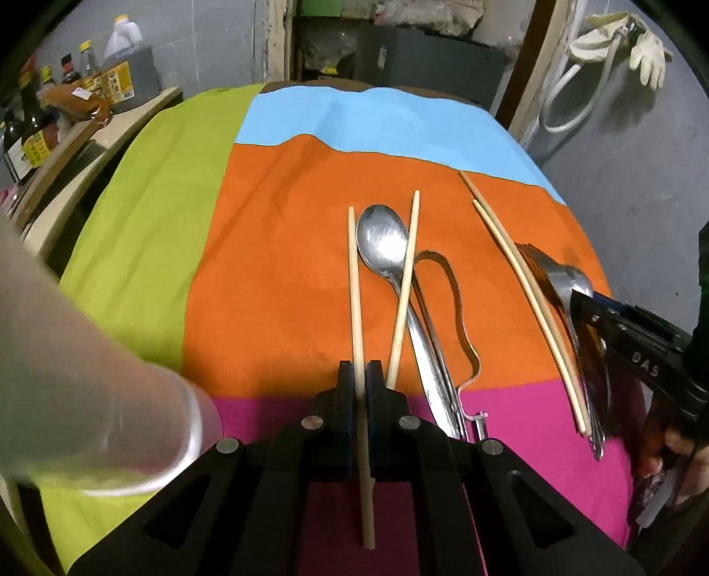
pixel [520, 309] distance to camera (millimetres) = 153
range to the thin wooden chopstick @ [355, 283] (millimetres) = 146
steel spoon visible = yes
